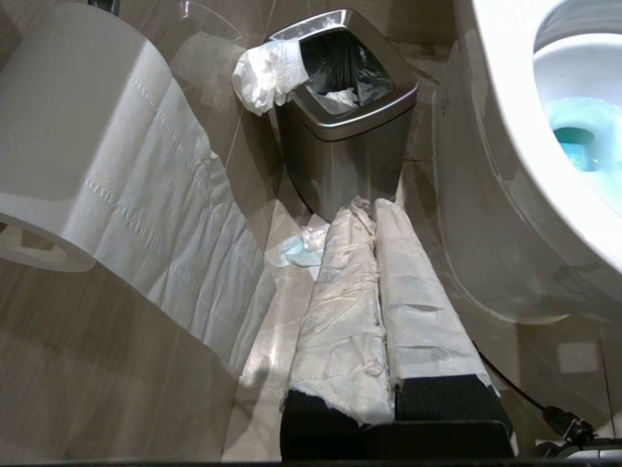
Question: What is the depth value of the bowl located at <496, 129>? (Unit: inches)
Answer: 17.0in

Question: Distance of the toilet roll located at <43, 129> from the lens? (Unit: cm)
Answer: 16.6cm

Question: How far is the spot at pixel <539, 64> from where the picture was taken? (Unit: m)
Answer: 0.544m

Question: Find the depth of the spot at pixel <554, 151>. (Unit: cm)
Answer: 39.4cm

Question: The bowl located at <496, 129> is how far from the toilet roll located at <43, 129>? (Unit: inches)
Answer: 16.0in

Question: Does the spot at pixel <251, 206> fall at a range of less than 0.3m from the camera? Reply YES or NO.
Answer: NO

